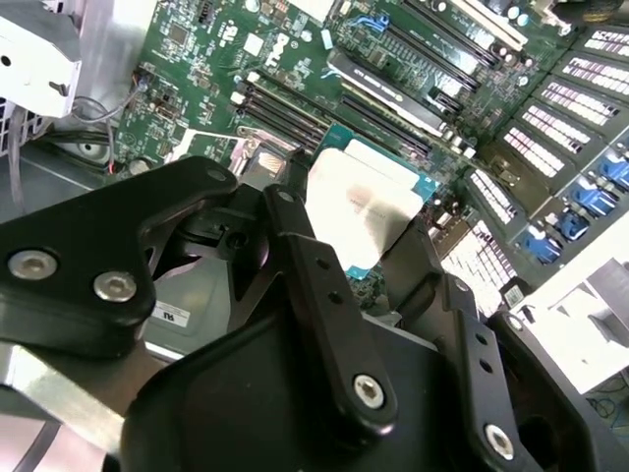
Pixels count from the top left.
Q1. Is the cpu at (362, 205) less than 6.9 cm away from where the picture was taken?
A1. no

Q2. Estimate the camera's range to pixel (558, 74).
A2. From the lens, pixel (558, 74) is about 29.4 cm away.

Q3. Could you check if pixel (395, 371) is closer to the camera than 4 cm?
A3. no

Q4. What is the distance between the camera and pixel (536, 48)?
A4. The range from the camera to pixel (536, 48) is 29.4 cm.

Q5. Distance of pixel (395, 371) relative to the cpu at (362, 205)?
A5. As the crow flies, the cpu at (362, 205) to pixel (395, 371) is 7.7 cm.

